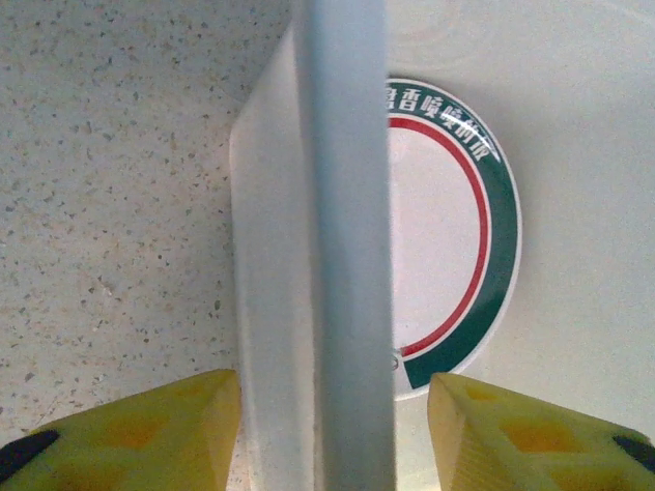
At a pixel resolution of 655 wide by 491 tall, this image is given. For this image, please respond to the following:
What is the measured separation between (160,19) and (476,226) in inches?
8.46

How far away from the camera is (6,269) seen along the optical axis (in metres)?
0.189

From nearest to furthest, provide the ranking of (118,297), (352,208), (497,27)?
(352,208) < (497,27) < (118,297)

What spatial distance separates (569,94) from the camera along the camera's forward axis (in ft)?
0.734

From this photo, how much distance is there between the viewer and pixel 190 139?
22.0cm

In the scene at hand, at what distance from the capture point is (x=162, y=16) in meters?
0.211

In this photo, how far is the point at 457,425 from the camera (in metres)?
0.073

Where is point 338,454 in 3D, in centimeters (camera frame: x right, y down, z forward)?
(0.2, 3.4, 6.5)

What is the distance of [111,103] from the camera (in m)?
0.204

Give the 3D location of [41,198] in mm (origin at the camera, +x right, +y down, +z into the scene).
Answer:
(-138, -23, 193)

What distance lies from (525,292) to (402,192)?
0.123 metres

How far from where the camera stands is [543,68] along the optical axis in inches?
8.35

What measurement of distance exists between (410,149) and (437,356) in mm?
125

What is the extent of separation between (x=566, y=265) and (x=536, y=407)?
0.213 m

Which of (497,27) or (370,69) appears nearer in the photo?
(370,69)

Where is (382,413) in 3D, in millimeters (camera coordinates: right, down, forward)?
(9, 28, 66)

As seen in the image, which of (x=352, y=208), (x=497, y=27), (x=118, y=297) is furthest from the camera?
(x=118, y=297)

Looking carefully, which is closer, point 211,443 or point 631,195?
point 211,443

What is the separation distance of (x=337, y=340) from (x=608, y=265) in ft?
0.756

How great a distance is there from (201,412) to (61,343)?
0.171m

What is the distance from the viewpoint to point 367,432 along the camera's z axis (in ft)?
0.215

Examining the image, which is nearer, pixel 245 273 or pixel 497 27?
pixel 497 27

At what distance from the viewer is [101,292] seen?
206 millimetres
